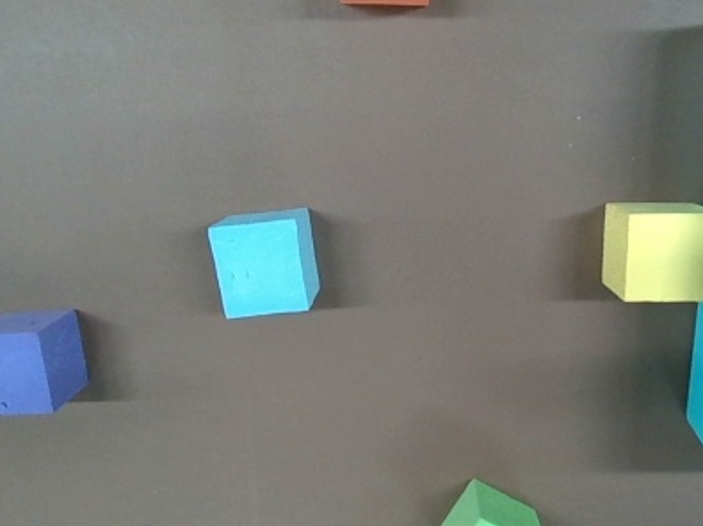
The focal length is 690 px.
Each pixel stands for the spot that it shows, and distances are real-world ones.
Tell me how far it is between pixel <96, 512> and pixel <454, 253>. Use a full sentence.

The real-world distance between pixel <96, 512> and pixel <454, 253> is approximately 36.7 centimeters.

From this vantage point, how far off is pixel <454, 253>? Use a full sentence.

In this image, the depth of pixel <454, 253> is roughly 50.9 centimeters.

What's the depth of pixel <32, 121> in this frame? Use a full sentence.

The picture puts pixel <32, 121> at a depth of 51.8 centimeters.

Does pixel <509, 237> appear deeper in the image than pixel <6, 494>? True or false?

false

Measure pixel <32, 121> to pixel <509, 237>, straight line. Use a full sentence.

The distance of pixel <32, 121> from pixel <509, 237> is about 35.5 centimeters.

Need depth of pixel <96, 512> from the camera. Use a full sentence.

The range from the camera to pixel <96, 512> is 57.9 centimeters.

